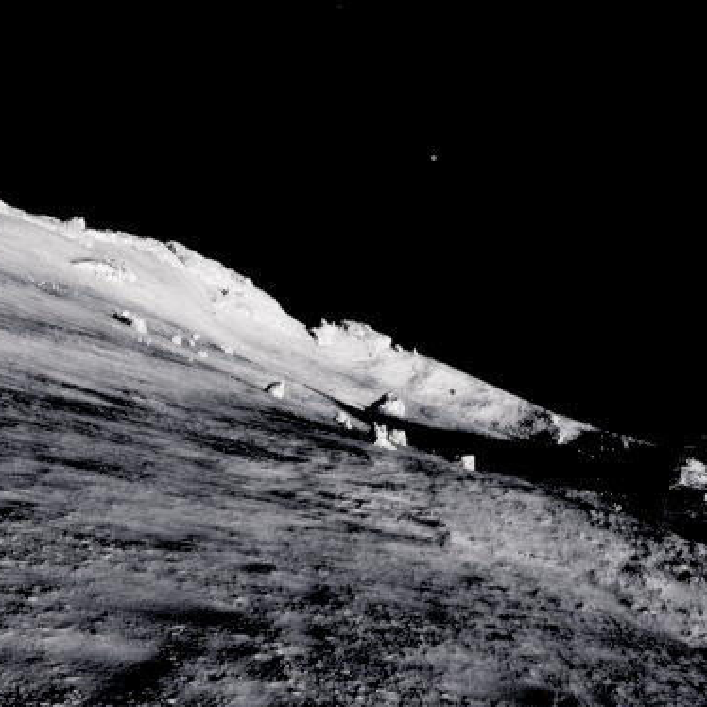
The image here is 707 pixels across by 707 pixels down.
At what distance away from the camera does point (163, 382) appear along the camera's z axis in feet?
109

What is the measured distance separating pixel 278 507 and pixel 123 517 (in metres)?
5.64

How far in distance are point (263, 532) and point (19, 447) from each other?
458cm

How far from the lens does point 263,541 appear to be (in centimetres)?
1083

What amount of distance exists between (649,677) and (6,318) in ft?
106

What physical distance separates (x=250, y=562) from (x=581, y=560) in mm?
15449

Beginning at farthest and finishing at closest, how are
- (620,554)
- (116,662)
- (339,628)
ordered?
(620,554) → (339,628) → (116,662)

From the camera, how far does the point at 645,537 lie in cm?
2643

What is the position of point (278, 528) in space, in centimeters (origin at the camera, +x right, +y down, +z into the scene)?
(-139, 349, 1236)

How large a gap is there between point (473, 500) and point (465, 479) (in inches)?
169

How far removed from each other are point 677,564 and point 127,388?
77.8ft

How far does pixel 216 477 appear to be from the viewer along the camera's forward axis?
616 inches

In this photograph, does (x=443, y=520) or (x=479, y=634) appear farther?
(x=443, y=520)

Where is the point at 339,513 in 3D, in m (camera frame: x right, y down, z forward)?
(-0.28, 4.41, 16.86)

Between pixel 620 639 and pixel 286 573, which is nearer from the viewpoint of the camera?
pixel 286 573

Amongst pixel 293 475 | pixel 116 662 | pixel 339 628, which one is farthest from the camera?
pixel 293 475

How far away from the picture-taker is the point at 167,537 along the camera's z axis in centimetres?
910

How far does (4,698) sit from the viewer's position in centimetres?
418

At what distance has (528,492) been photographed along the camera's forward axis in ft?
101

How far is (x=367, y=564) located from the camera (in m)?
11.7

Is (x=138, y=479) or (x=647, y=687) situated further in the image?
(x=138, y=479)

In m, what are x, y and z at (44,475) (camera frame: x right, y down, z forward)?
(-4.78, 1.94, 10.28)

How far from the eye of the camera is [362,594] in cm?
944
